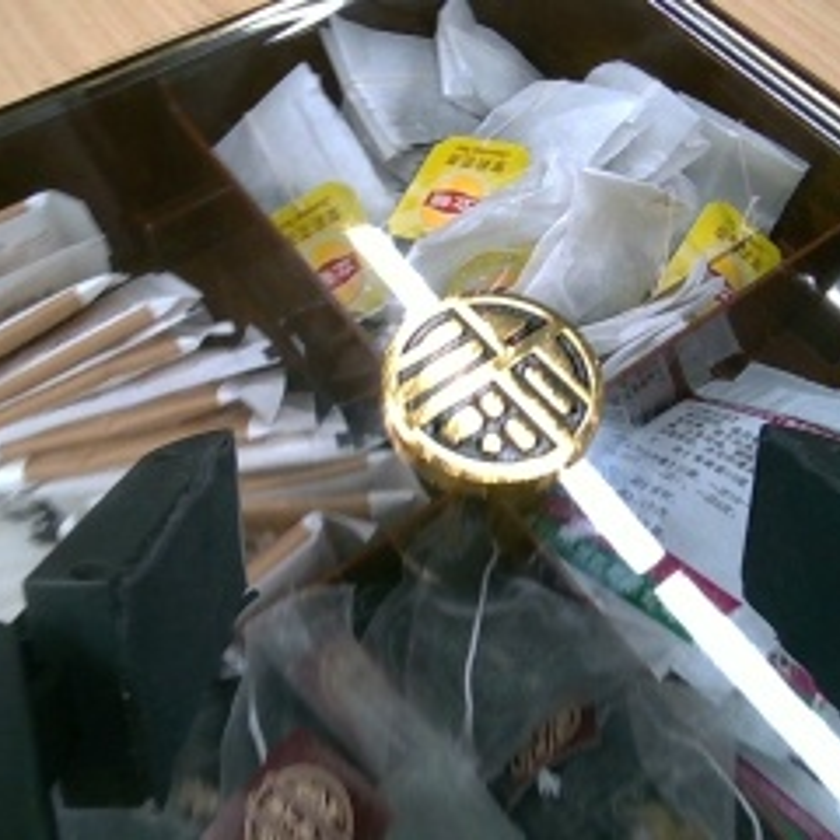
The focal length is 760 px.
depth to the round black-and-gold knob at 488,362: 11.3 centimeters
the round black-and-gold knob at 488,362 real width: 3.1 centimeters
